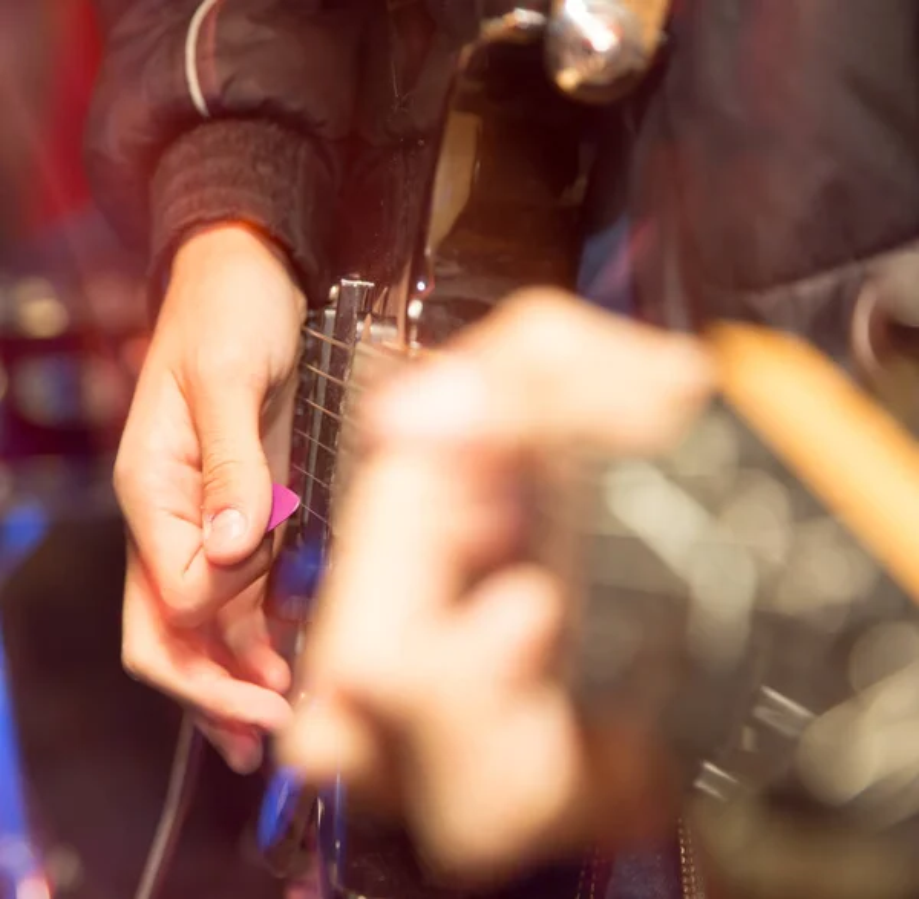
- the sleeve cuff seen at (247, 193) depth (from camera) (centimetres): 74.1
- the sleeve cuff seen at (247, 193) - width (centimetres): 9.0
